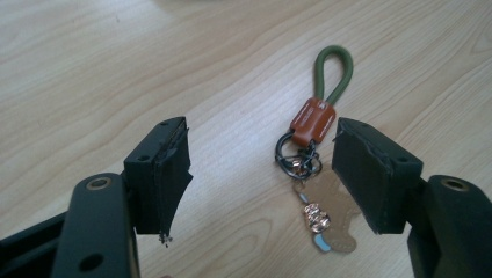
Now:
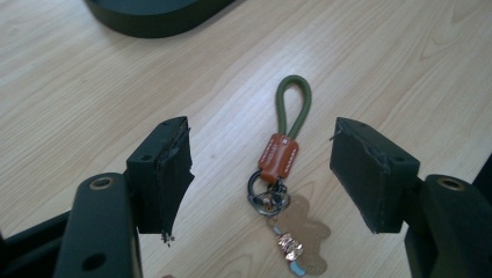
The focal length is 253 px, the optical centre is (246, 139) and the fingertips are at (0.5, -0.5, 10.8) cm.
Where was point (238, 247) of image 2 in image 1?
[258, 209]
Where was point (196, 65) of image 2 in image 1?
[236, 23]
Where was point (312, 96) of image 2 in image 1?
[353, 70]
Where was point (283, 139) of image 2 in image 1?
[321, 104]
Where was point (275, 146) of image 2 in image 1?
[311, 109]
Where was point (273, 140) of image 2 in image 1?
[308, 104]
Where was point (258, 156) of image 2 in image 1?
[291, 118]
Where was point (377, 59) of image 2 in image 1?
[425, 46]
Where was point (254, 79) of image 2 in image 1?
[296, 44]
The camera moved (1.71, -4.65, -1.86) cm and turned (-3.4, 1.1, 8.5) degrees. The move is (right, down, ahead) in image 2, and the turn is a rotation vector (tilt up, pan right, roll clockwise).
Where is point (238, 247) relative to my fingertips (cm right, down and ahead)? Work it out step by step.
In image 1: (258, 209)
Lens distortion: small
Corrected for the turn = (258, 209) rotated by (3.4, -1.1, -8.5) degrees = (262, 191)
Disparity in y = 191 - 247 = -56 px
Pixels from centre = 191 - 139 = 52 px
Depth = (focal length * move down - pixels from centre * move ahead) / disparity = (253 * (-4.65) - 52 * (-1.86)) / (-56) = (-1176.45 - (-96.72)) / (-56) = -1079.73 / (-56) = 19.3 cm
Right of the camera = (x - centre x) * depth / focal length = (238 - 246) * 19.3 / 253 = -0.6 cm
Down from the camera = (y - centre y) * depth / focal length = (247 - 139) * 19.3 / 253 = 8.2 cm
From the fingertips = (right, down, depth) - fingertips = (-0.6, 8.2, 19.3) - (0.5, -0.5, 10.8) = (-1.1, 8.7, 8.5) cm
Would closing now pinch that exact spot? no
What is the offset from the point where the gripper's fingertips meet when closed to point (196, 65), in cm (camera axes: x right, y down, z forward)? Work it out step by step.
In image 1: (236, 23)
Lens distortion: small
Corrected for the turn = (236, 23) rotated by (3.4, -1.1, -8.5) degrees = (212, 7)
Disparity in y = 7 - 65 = -58 px
Pixels from centre = 7 - 139 = -132 px
Depth = (focal length * move down - pixels from centre * move ahead) / disparity = (253 * (-4.65) - (-132) * (-1.86)) / (-58) = (-1176.45 - 245.52) / (-58) = -1421.97 / (-58) = 24.5 cm
Right of the camera = (x - centre x) * depth / focal length = (196 - 246) * 24.5 / 253 = -4.8 cm
Down from the camera = (y - centre y) * depth / focal length = (65 - 139) * 24.5 / 253 = -7.2 cm
From the fingertips = (right, down, depth) - fingertips = (-4.8, -7.2, 24.5) - (0.5, -0.5, 10.8) = (-5.3, -6.7, 13.7) cm
Would closing now pinch that exact spot? no
